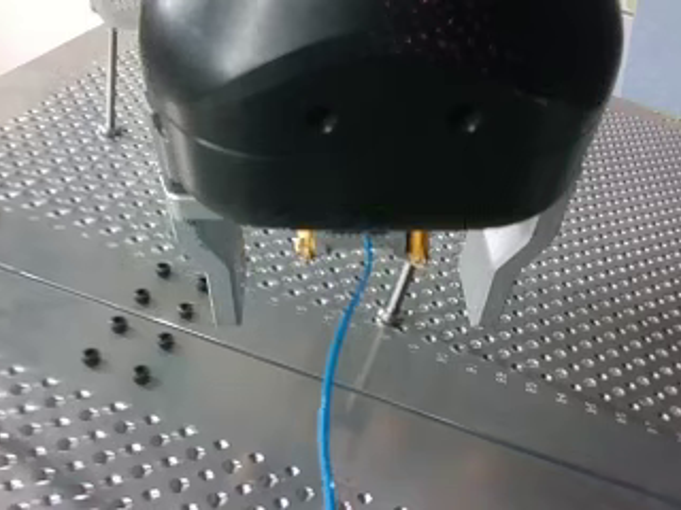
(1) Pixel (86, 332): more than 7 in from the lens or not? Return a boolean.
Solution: True
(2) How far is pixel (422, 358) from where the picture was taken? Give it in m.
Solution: About 0.434 m
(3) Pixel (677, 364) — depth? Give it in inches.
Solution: About 19.4 in
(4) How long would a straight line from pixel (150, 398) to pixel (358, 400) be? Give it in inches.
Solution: About 4.8 in
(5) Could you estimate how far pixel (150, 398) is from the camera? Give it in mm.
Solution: About 352 mm
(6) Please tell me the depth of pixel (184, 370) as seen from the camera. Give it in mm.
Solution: About 374 mm
